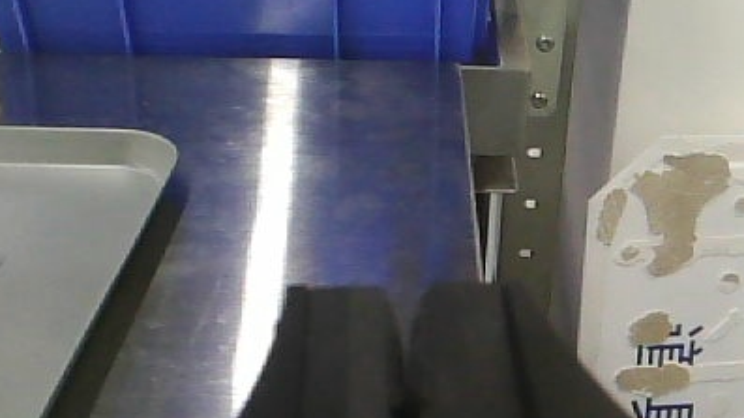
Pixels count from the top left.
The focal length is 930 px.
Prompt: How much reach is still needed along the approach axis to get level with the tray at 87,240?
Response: 0.240 metres.

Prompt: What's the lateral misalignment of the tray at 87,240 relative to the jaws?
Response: Left: 0.130 metres.

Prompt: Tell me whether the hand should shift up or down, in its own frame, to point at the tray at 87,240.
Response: Down.

